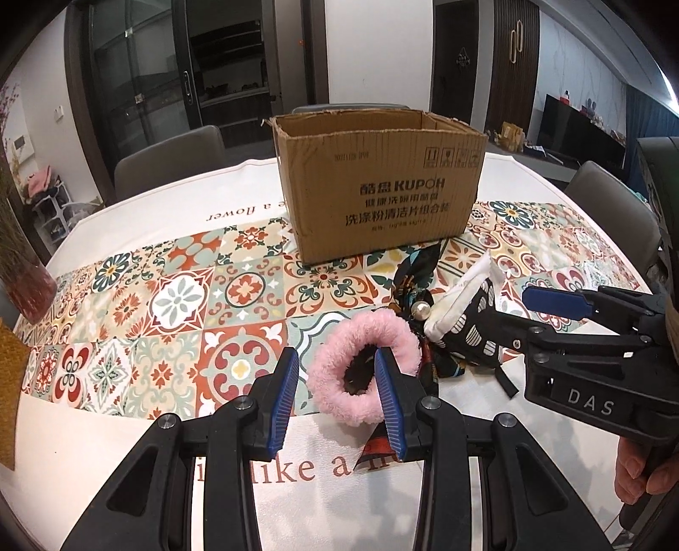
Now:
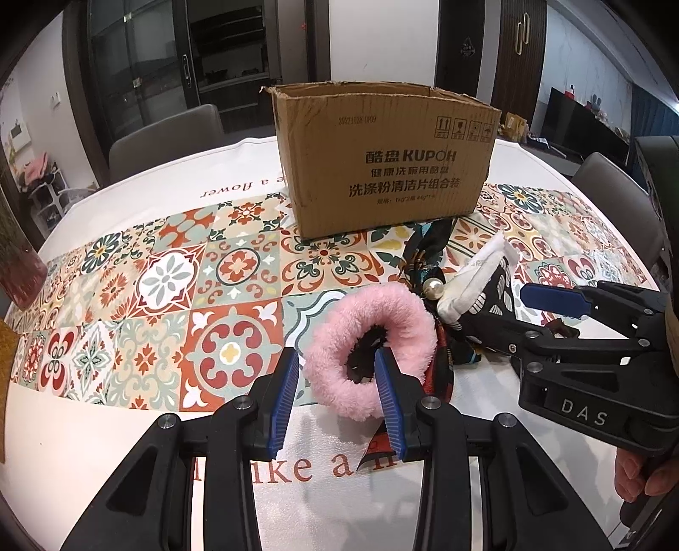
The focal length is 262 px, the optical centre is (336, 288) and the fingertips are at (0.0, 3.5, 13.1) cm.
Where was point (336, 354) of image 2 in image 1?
[333, 371]
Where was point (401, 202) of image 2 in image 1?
[394, 228]
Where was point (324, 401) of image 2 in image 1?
[324, 410]
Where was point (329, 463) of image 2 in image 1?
[330, 465]
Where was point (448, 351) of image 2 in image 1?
[433, 366]
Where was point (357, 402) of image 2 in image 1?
[352, 411]
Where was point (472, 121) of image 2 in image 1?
[459, 148]
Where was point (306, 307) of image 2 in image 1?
[308, 328]
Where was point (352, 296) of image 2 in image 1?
[347, 321]
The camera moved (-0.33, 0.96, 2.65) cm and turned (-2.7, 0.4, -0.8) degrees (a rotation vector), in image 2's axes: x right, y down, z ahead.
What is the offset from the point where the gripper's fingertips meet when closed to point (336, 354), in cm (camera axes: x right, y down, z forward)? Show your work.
In image 1: (333, 371)
Lens distortion: small
Corrected for the turn = (333, 371) rotated by (2.7, -0.4, 0.8) degrees = (330, 358)
Disparity in x = 330 - 336 = -6 px, too small to triangulate
Depth ≈ 13.9 cm
Right of the camera = (x - centre x) * depth / focal length = (336 - 336) * 13.9 / 262 = 0.0 cm
Down from the camera = (y - centre y) * depth / focal length = (354 - 288) * 13.9 / 262 = 3.5 cm
Offset = (right, down, depth) - fingertips = (0.0, 3.5, 13.9) - (0.0, 3.5, 13.1) = (0.0, 0.0, 0.8) cm
Between the fingers? maybe
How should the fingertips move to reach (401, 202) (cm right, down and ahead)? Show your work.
In image 1: (394, 228)
Lens distortion: too large to triangulate
Depth ≈ 26.5 cm
Right of the camera ≈ 7.0 cm
Down from the camera ≈ -9.2 cm
Offset = (right, down, depth) - fingertips = (7.0, -9.2, 26.5) - (0.0, 3.5, 13.1) = (7.0, -12.7, 13.4) cm
Between the fingers? no
